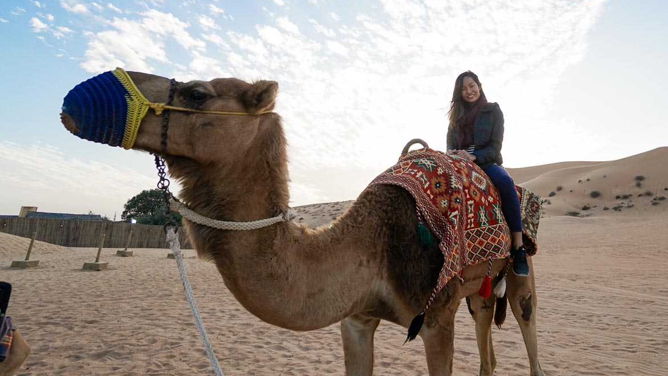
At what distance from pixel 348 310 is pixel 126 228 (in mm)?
31751

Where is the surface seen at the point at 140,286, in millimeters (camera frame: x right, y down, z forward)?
(-6501, 3320, 13145)

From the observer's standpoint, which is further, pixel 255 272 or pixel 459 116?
pixel 459 116

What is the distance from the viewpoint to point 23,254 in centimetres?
1934

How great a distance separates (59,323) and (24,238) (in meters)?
19.5

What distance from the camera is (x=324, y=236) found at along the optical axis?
2.35 metres

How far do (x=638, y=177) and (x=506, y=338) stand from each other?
6236cm

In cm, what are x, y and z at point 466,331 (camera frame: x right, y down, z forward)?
(270, 293, 796)

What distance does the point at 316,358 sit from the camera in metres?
6.11

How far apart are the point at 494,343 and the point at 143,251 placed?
1074 inches

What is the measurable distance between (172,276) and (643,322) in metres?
15.4

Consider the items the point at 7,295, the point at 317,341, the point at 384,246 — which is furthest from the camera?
the point at 317,341

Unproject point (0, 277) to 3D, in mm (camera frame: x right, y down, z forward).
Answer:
(-11233, 3018, 13159)

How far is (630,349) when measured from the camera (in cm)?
659

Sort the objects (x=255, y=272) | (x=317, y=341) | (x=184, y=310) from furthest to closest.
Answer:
(x=184, y=310), (x=317, y=341), (x=255, y=272)

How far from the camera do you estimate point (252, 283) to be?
6.35 feet

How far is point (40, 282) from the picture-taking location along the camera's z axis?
42.0 ft

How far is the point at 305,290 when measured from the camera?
207 cm

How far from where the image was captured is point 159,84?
200 cm

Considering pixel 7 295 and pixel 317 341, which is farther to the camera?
pixel 317 341

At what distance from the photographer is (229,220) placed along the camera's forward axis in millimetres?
1969

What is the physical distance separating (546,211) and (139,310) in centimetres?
5266
